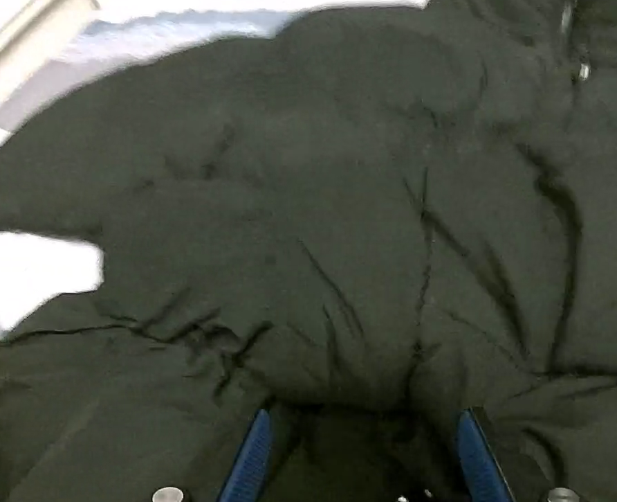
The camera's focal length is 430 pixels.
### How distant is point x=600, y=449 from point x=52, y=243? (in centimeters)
40.8

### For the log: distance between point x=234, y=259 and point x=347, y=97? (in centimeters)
14.4

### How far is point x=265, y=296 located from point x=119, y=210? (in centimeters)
12.4

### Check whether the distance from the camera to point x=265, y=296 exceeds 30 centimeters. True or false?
false

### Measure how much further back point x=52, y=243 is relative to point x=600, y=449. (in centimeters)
24.8

